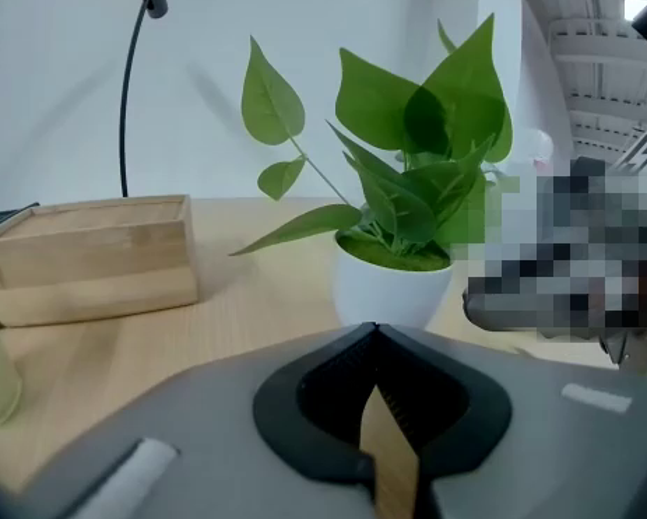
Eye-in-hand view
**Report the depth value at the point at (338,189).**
The point at (338,189) lies at roughly 0.710 m from the camera.

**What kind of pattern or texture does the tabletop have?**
The tabletop has a light wood-grain texture.

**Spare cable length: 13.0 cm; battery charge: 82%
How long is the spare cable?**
The spare cable is 13.0 cm long.

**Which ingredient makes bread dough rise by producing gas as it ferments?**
Yeast

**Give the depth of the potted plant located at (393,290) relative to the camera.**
The estimated depth of the potted plant located at (393,290) from the camera is 0.125 m.

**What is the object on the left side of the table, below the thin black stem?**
A wooden box

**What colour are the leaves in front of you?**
Green

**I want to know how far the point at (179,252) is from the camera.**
The camera sees the point at (179,252) at a depth of 0.171 m.

